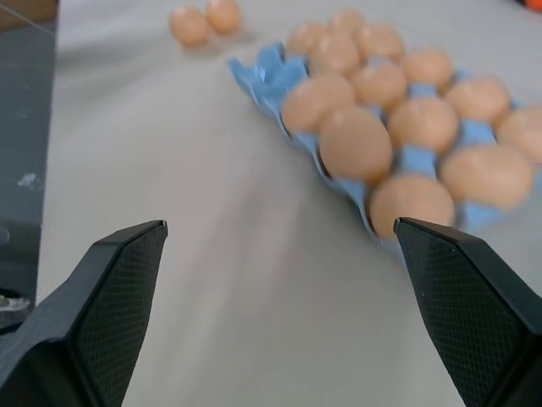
In the depth comparison of point (x=436, y=158) and point (x=416, y=204), the closer one is point (x=416, y=204).
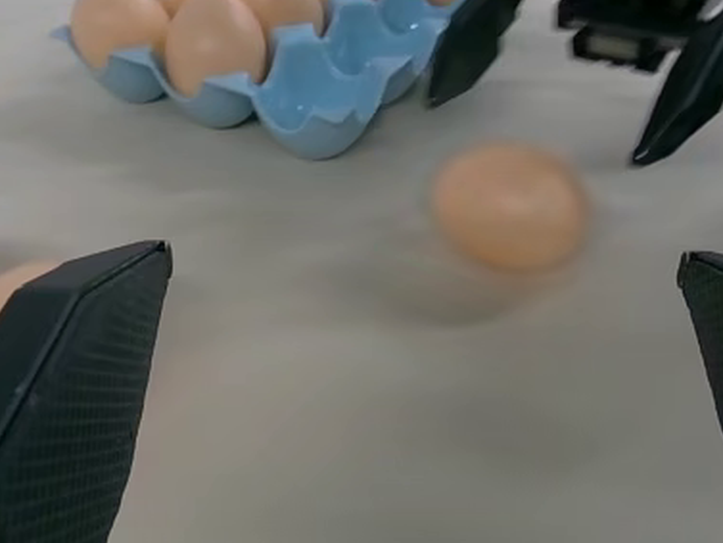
In the depth comparison of point (x=112, y=513) and point (x=455, y=179), the closer one is point (x=112, y=513).
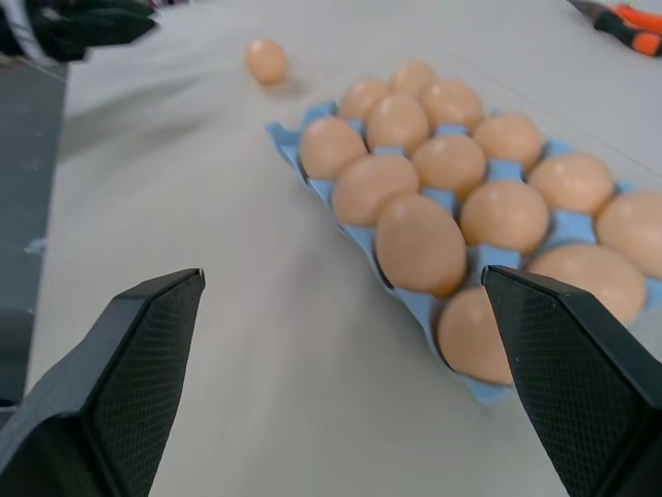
In the depth comparison of point (x=538, y=221) and point (x=286, y=309), the closer one is point (x=538, y=221).
